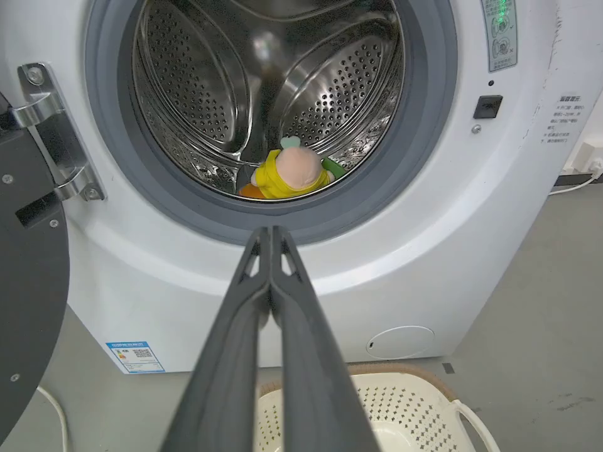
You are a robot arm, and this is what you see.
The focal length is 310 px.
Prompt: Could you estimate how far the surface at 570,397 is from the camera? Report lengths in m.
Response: The camera is 0.56 meters from the surface at 570,397.

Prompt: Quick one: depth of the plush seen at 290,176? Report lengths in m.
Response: 0.46 meters or so.

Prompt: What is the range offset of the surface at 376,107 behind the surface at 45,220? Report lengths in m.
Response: Around 0.40 meters, I think.

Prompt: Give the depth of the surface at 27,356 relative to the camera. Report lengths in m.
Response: 0.28 meters, roughly.

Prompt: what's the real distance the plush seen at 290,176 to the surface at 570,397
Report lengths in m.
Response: roughly 0.62 meters

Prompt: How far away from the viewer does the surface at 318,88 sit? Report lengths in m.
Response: 0.65 meters from the camera.

